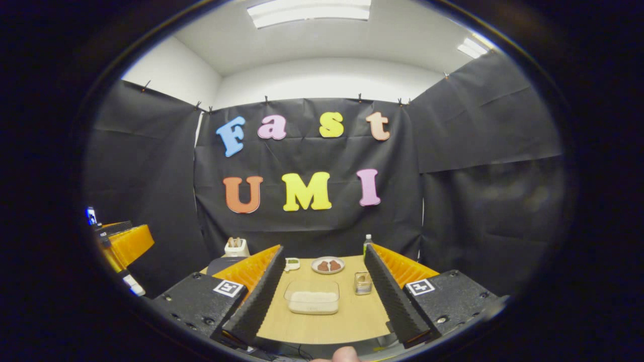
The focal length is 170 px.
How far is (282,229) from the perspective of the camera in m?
1.110

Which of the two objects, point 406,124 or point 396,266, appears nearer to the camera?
point 396,266

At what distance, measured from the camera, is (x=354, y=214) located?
3.798 feet

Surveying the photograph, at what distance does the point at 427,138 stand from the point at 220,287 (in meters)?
1.478

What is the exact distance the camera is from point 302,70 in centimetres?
151.6

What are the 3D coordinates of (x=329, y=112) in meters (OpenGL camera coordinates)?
(0.050, 0.676, -1.225)

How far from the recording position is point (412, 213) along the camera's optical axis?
1.162m

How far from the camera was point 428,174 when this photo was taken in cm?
110.9

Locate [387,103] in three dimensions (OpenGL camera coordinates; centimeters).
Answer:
(63.0, 89.3, -130.2)

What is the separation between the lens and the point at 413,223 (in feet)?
3.775

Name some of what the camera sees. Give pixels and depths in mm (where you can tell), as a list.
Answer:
- green bottle (367, 242)
- small glass holder (362, 283)
- clear rice container (312, 303)
- plate (327, 265): 856 mm
- small divided dish (291, 263): 889 mm
- chopstick holder (236, 247): 783 mm

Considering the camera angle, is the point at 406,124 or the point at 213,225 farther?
the point at 406,124

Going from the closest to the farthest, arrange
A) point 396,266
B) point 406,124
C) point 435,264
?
point 396,266
point 435,264
point 406,124

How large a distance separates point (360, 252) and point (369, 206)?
42.1 cm

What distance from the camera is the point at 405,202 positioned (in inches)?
46.42

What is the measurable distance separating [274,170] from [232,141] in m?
0.443

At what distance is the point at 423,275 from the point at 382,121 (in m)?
1.457

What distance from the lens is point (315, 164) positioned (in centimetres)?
119.4
